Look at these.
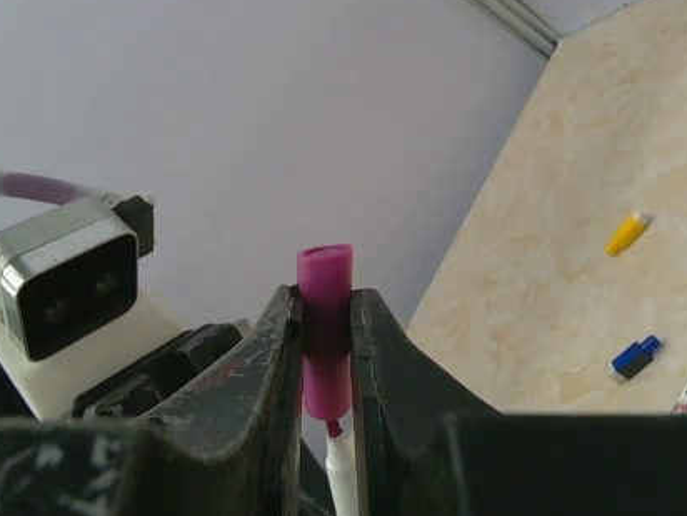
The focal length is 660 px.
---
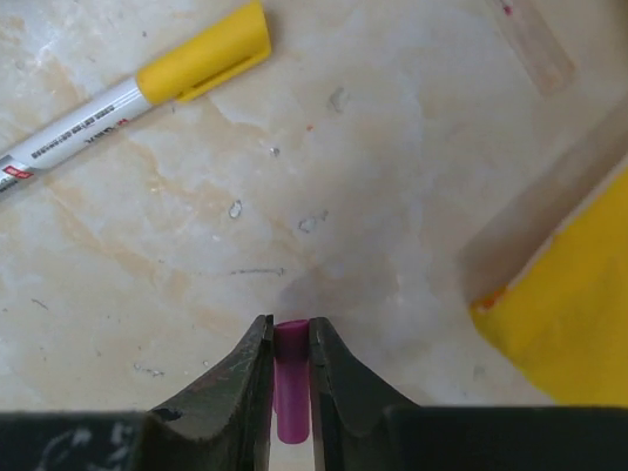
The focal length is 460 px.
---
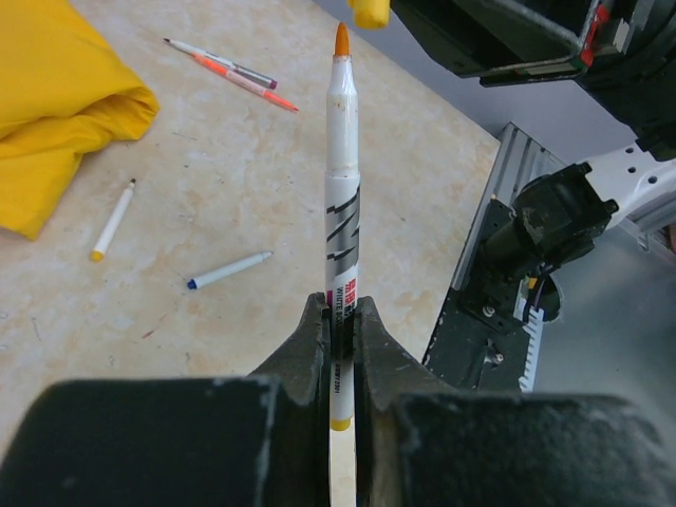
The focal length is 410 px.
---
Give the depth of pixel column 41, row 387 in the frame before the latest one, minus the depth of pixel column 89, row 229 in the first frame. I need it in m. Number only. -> -0.037
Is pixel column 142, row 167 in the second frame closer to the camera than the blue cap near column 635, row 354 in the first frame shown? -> yes
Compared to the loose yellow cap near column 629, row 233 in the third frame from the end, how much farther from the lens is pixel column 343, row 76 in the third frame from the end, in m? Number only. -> 0.333
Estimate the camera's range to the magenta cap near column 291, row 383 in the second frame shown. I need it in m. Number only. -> 0.142
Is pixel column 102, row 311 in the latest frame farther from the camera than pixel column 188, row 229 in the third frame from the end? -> no
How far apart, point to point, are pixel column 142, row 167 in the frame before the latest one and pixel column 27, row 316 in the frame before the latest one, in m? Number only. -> 0.072
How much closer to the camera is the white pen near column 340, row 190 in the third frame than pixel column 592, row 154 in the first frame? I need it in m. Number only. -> 0.530
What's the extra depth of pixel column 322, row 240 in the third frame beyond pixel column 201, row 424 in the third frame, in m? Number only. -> 0.402
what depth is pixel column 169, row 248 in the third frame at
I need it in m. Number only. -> 0.362
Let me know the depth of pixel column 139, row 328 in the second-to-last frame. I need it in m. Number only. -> 0.162
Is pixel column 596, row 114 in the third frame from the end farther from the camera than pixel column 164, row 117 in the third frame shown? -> yes
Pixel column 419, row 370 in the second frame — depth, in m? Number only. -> 0.162
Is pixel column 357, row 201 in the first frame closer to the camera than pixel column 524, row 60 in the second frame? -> no
